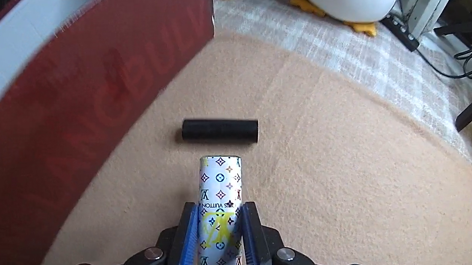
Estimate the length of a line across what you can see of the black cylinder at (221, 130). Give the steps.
Actual span ≈ 5.2 cm
Endpoints: (181, 130), (258, 131)
Apparent span = √((258 - 181)² + (131 - 130)²) = 77 px
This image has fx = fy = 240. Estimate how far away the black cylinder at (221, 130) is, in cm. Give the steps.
Depth = focal length × actual span / apparent span = 240 × 5.2 / 77 = 16.2 cm
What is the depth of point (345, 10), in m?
0.187
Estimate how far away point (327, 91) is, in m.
0.178
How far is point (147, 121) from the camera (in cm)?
18.0
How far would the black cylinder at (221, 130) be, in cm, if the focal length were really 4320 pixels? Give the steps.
Depth = focal length × actual span / apparent span = 4320 × 5.2 / 77 = 291.7 cm
